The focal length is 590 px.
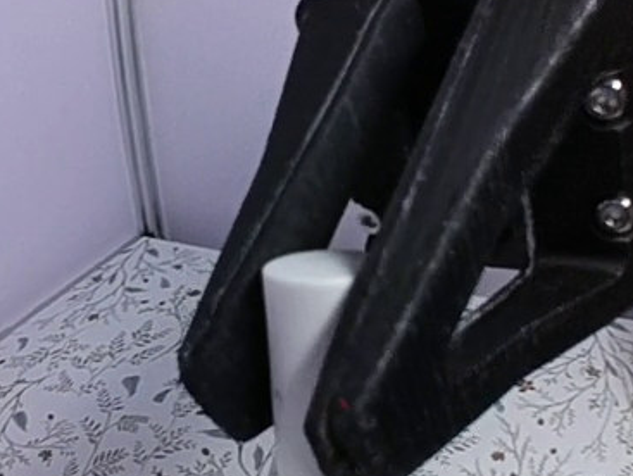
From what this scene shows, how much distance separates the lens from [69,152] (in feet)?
2.396

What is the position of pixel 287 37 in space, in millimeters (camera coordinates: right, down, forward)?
(-37, -245, 691)

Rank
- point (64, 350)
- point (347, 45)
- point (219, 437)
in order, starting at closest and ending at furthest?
point (347, 45) → point (219, 437) → point (64, 350)

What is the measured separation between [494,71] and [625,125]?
2.8 cm

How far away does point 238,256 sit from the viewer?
0.245ft

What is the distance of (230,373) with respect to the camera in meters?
0.071

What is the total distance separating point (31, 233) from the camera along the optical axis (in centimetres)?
68.6

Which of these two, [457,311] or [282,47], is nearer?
[457,311]

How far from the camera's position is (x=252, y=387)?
73mm

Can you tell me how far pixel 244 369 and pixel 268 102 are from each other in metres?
0.696

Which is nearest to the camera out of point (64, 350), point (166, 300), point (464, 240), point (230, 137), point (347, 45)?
point (464, 240)

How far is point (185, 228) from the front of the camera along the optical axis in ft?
2.915

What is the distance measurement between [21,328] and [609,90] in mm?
698

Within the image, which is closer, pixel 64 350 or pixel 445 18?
pixel 445 18

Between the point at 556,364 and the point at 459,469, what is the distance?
17.5cm

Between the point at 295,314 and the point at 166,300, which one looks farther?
the point at 166,300

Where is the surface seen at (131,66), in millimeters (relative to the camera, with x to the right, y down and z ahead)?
(-265, -243, 790)

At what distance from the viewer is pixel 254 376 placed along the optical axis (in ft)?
0.239

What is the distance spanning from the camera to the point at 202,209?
2.818 ft

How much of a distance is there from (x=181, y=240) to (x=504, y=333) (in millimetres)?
856

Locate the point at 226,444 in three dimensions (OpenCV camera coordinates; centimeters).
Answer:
(-7.8, 17.8, 48.4)

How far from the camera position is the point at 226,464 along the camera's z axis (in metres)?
0.462

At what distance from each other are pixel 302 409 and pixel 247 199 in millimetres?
30
